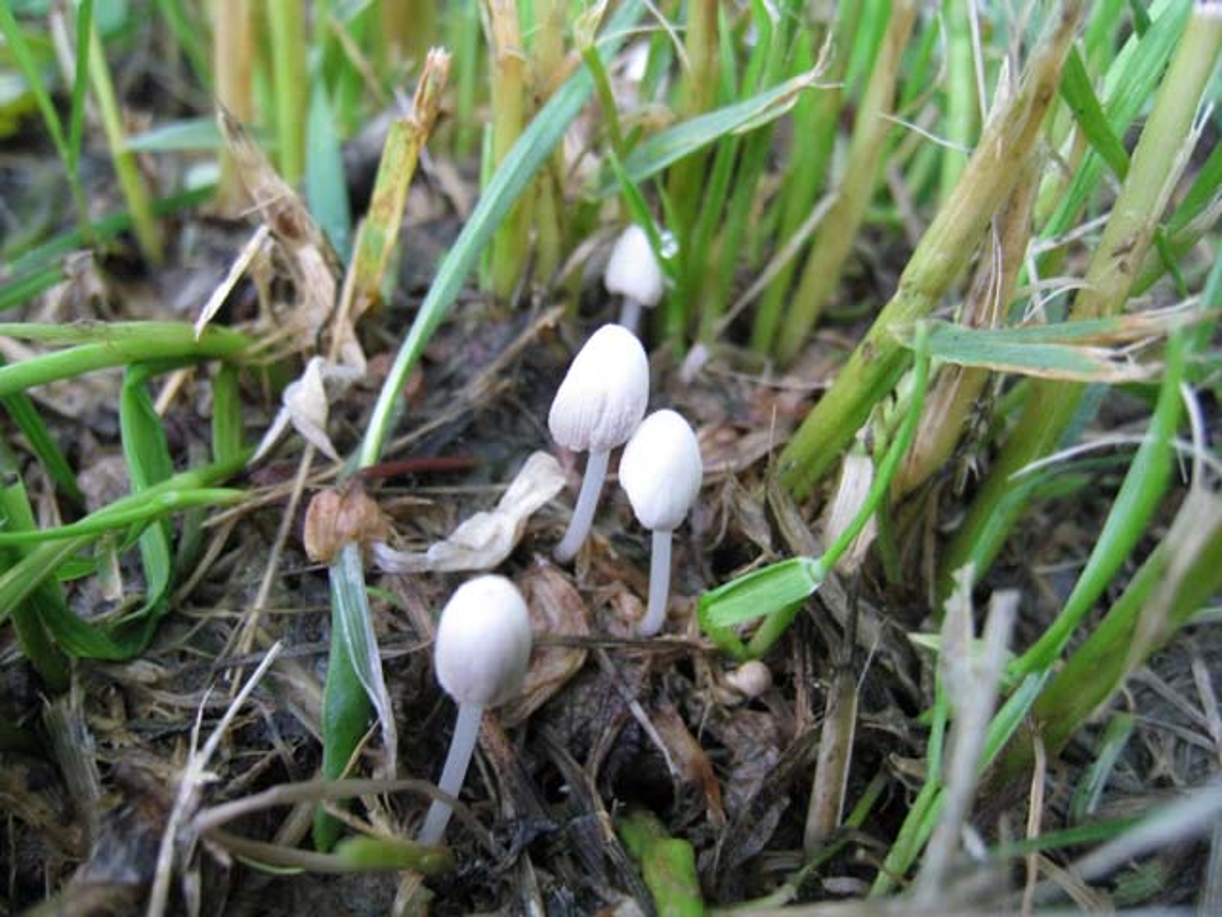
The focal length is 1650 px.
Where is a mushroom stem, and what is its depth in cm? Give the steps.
Position in the image: (453, 772)
Edge pixels: (428, 845), (476, 703)
Span in pixels = √((476 - 428)² + (845 - 703)²) = 150 px
True span ≈ 1.8 cm
Depth = focal length × true span / span in pixels = 1650 × 1.8 / 150 = 19.8 cm
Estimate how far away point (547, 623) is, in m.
0.225
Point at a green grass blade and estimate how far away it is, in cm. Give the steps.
Position in the image: (1123, 512)
Edge pixels: (1043, 669), (1215, 272)
Span in pixels = √((1215 - 1043)² + (669 - 272)²) = 433 px
True span ≈ 4.9 cm
Depth = focal length × true span / span in pixels = 1650 × 4.9 / 433 = 18.7 cm
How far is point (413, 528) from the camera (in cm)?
23.7
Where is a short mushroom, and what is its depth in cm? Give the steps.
Position in the image: (476, 673)
Edge pixels: (436, 843), (499, 577)
Span in pixels = √((499 - 436)² + (843 - 577)²) = 273 px
True span ≈ 3.1 cm
Depth = focal length × true span / span in pixels = 1650 × 3.1 / 273 = 18.7 cm
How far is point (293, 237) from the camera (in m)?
0.253
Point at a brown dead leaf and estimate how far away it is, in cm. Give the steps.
Position in the image: (484, 526)
Edge pixels: (386, 572), (564, 476)
Span in pixels = √((564 - 386)² + (572 - 476)²) = 202 px
True span ≈ 2.8 cm
Depth = focal length × true span / span in pixels = 1650 × 2.8 / 202 = 22.9 cm
